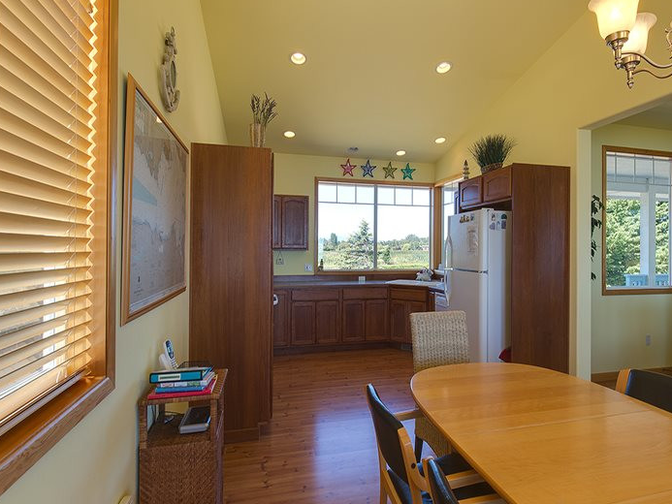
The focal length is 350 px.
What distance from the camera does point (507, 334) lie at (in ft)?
10.7

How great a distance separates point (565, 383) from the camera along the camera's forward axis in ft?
5.44

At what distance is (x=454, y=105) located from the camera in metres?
4.22

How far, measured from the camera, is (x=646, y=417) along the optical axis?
129 cm

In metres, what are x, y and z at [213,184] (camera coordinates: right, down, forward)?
(-0.88, -0.49, 2.60)

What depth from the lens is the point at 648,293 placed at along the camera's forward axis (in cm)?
375

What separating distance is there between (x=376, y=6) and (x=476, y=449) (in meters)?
3.28

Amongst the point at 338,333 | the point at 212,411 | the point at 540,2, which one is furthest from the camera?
the point at 338,333

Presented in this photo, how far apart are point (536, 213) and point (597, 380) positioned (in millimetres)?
2028

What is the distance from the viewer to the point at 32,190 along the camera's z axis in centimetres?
86

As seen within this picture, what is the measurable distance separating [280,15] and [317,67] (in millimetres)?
652

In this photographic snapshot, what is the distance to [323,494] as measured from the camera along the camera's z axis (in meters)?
2.02

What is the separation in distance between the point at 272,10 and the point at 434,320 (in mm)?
2851

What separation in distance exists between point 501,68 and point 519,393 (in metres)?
3.45

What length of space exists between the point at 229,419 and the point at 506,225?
2888mm

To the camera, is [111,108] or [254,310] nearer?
[111,108]

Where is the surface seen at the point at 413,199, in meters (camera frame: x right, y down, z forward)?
(1.28, -0.86, 5.69)

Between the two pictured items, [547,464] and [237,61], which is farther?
[237,61]

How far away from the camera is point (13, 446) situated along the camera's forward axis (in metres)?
0.74

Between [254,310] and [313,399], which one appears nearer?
[254,310]

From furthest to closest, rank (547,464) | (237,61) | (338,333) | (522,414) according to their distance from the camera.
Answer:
(338,333), (237,61), (522,414), (547,464)

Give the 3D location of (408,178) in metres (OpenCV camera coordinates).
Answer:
(1.18, -1.18, 5.62)

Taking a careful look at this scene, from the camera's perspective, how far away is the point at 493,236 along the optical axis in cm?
324
